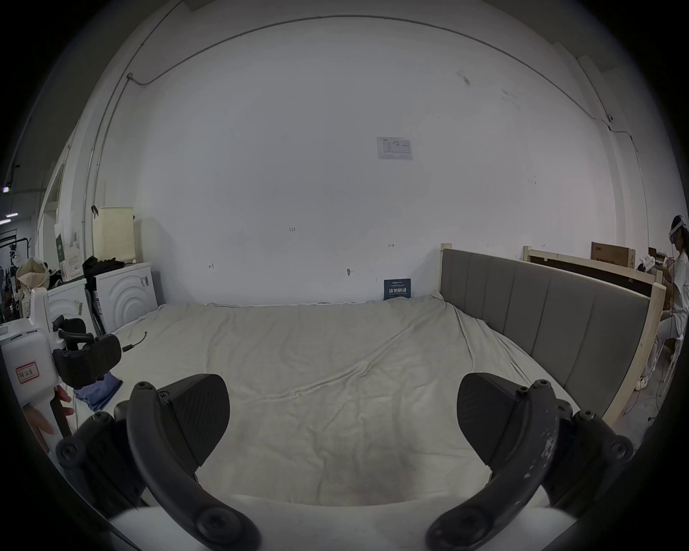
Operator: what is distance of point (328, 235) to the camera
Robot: 48.3 in
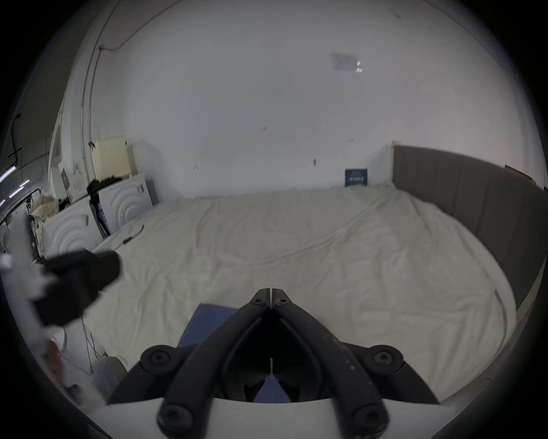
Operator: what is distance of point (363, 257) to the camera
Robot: 15.4 in
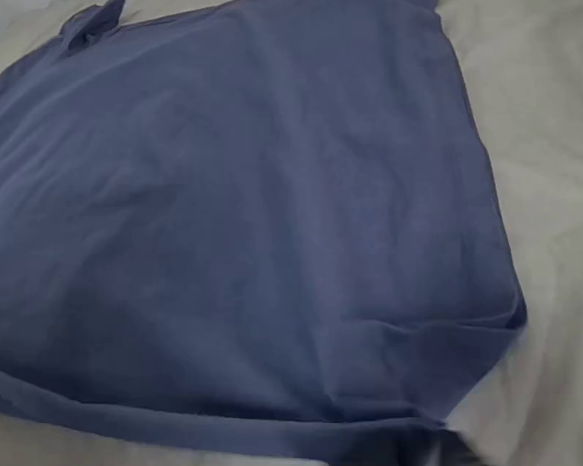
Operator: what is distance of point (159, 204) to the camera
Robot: 10.1 in
